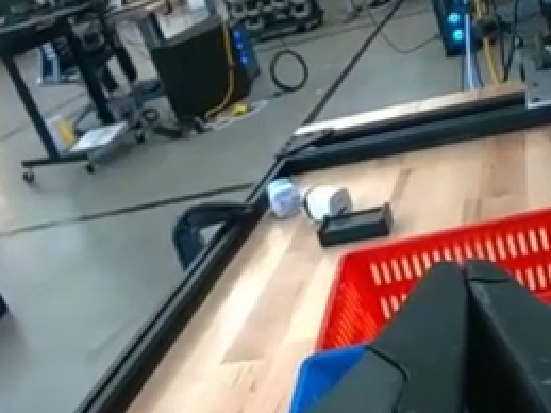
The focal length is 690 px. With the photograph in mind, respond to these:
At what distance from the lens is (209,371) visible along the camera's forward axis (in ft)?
1.634

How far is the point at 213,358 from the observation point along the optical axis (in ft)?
1.674

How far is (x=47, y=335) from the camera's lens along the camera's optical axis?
2499 mm

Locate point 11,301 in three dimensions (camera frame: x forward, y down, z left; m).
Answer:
(2.845, 0.352, 0.976)

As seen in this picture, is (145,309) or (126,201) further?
(126,201)

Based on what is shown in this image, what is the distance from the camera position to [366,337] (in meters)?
0.420

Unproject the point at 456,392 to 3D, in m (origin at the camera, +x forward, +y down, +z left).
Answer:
(0.064, 0.018, -0.017)

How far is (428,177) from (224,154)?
2970mm

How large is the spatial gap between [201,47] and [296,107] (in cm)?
63.5

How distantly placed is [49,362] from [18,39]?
2030mm

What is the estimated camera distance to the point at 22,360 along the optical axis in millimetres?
2390

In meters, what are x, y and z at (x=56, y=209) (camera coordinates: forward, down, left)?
(3.700, 0.009, 1.070)

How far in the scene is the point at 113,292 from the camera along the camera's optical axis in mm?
2603

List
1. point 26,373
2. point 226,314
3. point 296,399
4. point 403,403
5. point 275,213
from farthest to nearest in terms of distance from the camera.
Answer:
point 26,373, point 275,213, point 226,314, point 296,399, point 403,403

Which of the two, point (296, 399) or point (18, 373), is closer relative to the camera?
point (296, 399)

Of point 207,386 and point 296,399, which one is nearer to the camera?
point 296,399

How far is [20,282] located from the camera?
2997 mm

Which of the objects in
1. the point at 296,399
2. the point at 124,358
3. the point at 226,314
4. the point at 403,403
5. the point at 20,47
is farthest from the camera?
the point at 20,47

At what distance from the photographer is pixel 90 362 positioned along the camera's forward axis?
2.215m

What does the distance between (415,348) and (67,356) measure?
2.371 metres

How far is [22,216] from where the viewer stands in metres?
3.768

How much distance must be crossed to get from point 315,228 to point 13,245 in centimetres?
302.3

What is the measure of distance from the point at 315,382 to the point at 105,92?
4.169m
